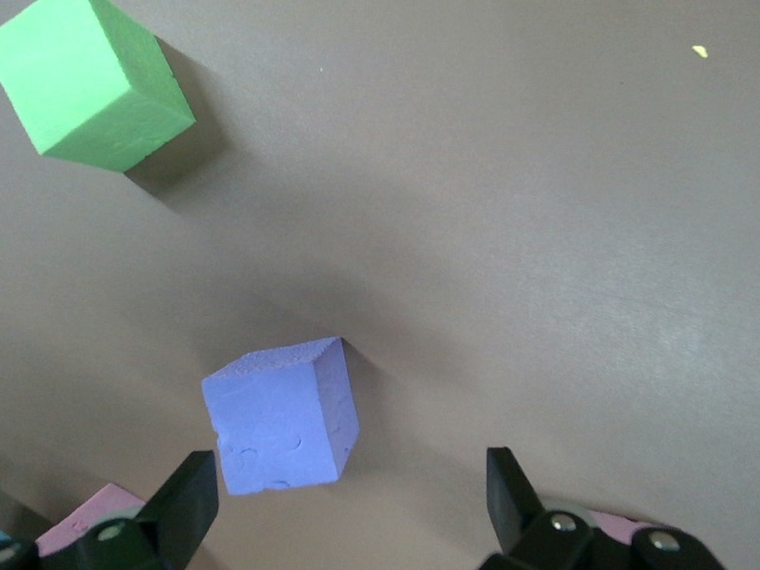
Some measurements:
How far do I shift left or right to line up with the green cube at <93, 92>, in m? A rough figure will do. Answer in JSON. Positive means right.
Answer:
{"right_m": -0.12}
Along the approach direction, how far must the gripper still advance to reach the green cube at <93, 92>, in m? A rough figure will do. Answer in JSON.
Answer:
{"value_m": 0.07}
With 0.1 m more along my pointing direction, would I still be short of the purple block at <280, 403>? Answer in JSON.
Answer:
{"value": false}
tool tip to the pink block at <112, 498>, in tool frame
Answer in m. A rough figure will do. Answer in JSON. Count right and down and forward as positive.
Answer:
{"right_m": -0.16, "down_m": 0.09, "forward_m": 0.12}
